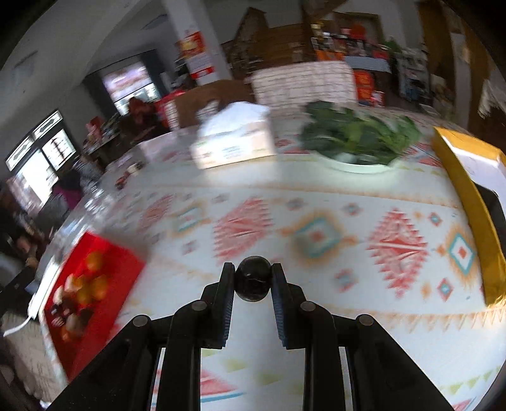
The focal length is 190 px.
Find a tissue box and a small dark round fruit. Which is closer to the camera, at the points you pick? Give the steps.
Tissue box: pixel (232, 139), depth ≈ 31.2 cm
Small dark round fruit: pixel (253, 282), depth ≈ 11.2 cm
Depths: 11.2 < 31.2
Closer to the camera: small dark round fruit
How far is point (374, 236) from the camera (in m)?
0.173
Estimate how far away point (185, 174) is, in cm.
38.5
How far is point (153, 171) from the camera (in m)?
0.471
